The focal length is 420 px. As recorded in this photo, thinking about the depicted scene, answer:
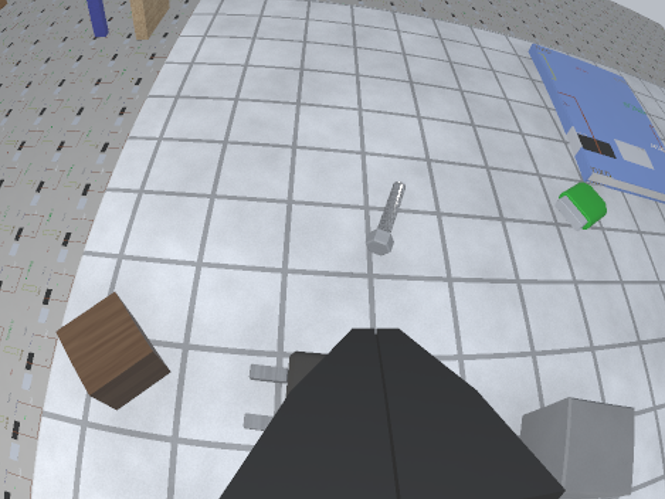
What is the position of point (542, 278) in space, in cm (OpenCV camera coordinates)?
(12.6, 1.9, 22.9)

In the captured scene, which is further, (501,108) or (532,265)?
(501,108)

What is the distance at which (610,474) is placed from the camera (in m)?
0.130

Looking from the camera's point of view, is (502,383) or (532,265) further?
(532,265)

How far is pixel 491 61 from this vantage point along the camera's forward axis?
1.165 ft

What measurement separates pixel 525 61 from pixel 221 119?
1.032 ft

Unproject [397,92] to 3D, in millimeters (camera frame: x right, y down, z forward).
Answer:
(51, -121, 303)

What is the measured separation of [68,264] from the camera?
3.753 feet

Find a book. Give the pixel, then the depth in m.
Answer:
[608,129], 0.309 m

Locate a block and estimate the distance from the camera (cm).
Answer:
(584, 445), 13.7 cm

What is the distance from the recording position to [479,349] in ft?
0.658

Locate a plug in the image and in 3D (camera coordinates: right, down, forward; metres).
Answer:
(582, 206), at (0.172, -0.028, 0.250)

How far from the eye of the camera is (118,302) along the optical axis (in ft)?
0.512

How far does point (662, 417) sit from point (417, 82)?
12.01 inches

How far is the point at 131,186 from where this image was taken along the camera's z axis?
0.225m

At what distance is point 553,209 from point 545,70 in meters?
0.182

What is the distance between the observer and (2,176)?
1272 millimetres

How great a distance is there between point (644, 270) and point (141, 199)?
0.341m

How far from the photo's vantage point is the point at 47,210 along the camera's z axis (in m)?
1.230

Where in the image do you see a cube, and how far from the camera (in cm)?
(111,353), 14.5 cm

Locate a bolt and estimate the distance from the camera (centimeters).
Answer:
[382, 237], 21.4 centimeters

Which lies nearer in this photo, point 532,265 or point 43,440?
point 43,440
